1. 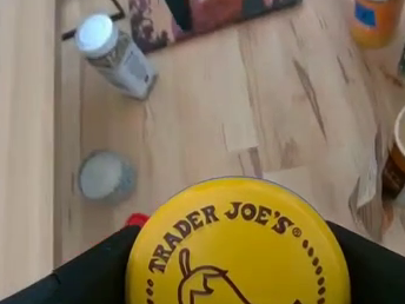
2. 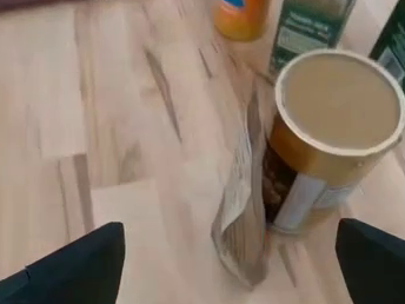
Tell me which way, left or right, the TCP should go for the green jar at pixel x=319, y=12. Right
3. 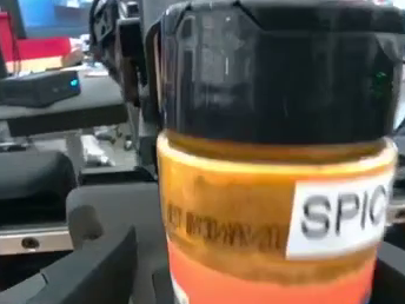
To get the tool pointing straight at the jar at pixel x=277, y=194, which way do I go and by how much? 0.1 inches right, 1.3 inches up
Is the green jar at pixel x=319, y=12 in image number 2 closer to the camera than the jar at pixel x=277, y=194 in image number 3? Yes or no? No
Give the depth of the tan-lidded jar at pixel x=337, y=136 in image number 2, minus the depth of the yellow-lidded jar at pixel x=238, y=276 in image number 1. 3.3 inches
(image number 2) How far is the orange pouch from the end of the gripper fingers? 2.5 inches
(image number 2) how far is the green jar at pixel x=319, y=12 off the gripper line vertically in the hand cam 2.8 inches up
